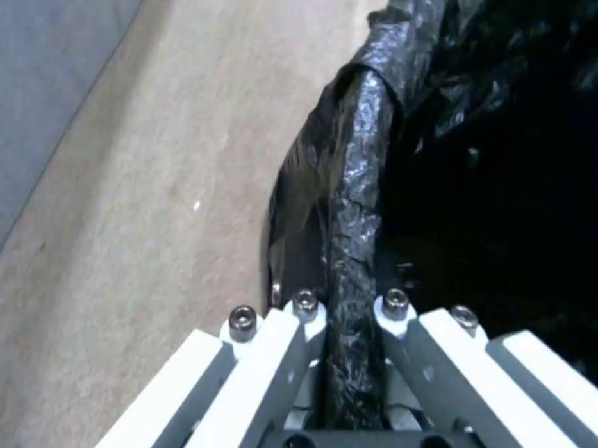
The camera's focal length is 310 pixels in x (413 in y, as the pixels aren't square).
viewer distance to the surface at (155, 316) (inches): 14.6
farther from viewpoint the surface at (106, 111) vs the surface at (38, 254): surface at (106, 111)
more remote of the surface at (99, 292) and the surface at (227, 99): surface at (227, 99)
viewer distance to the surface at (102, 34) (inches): 17.3
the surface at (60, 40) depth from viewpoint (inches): 14.5
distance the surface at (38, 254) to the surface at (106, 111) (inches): 6.8
